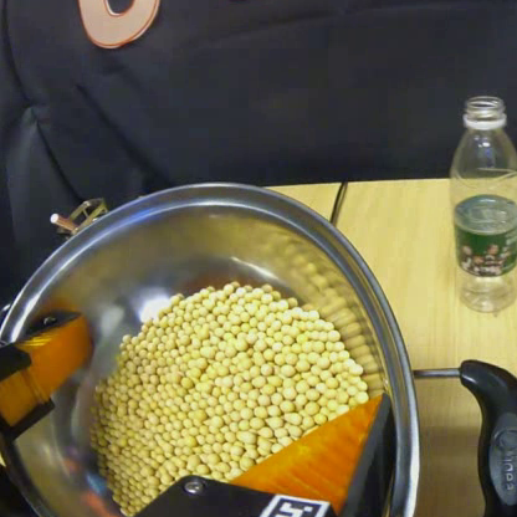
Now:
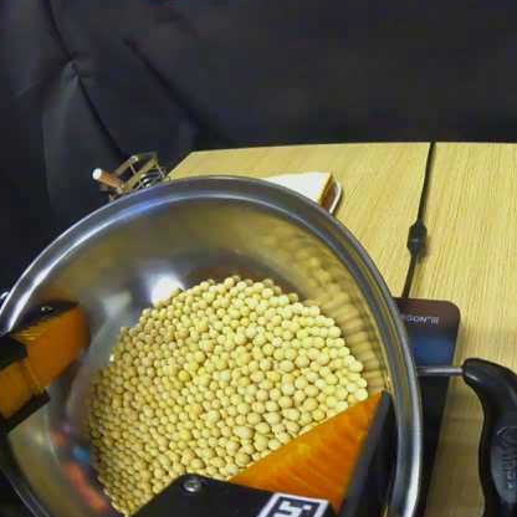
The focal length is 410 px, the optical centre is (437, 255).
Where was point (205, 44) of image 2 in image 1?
[145, 95]
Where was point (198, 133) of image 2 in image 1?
[147, 178]
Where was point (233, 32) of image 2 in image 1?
[168, 85]
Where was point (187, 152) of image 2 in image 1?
[134, 194]
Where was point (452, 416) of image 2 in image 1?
hidden
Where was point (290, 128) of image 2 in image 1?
[221, 172]
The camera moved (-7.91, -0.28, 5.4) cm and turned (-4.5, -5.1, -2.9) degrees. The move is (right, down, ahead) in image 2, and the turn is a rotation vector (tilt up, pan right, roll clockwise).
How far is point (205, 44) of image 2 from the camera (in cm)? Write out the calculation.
Match in image 1: (145, 95)
Lens distortion: too large to triangulate
Depth by eye: about 50.7 cm
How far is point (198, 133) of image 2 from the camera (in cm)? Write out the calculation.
Match in image 1: (147, 178)
Lens distortion: too large to triangulate
Depth by eye: about 64.5 cm
